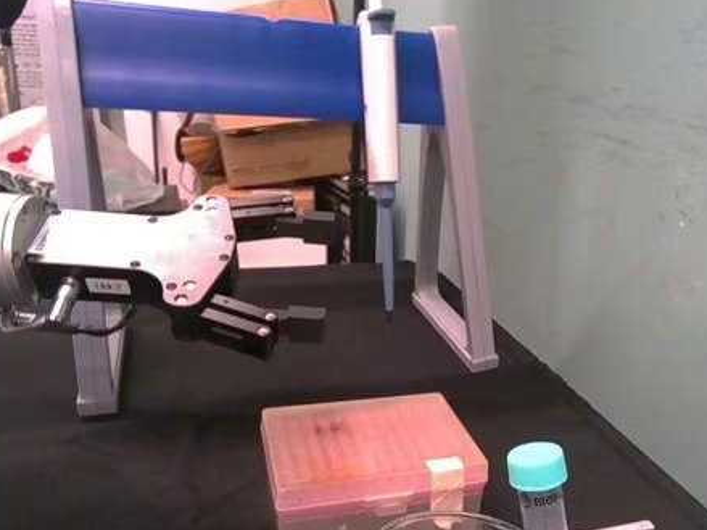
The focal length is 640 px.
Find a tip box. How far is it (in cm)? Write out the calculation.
Location: (364, 458)
Edges: (269, 490), (483, 456)
Apparent size = sqrt((483 - 269)^2 + (490 - 456)^2) = 217 px
True size ≈ 12.0 cm
Depth = focal length * true size / apparent size = 640 * 12.0 / 217 = 35.4 cm
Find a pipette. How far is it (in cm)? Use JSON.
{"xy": [379, 126], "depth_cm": 47.6}
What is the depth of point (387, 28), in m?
0.459
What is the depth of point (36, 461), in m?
0.408
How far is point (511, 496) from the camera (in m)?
0.413
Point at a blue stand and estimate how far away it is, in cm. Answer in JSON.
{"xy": [243, 65], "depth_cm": 45.0}
